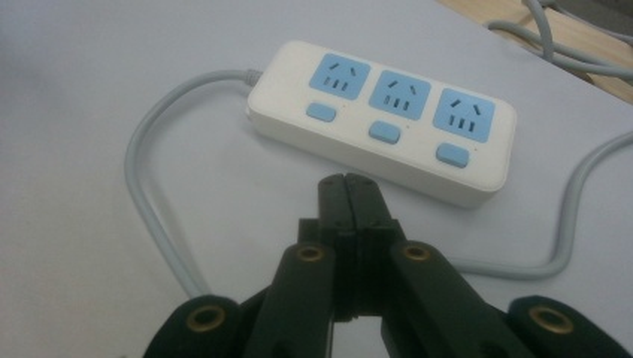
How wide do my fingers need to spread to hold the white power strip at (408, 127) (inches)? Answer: about 2.9in
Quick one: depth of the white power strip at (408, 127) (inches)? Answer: about 7.9in
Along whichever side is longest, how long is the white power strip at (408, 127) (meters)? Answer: about 0.164m
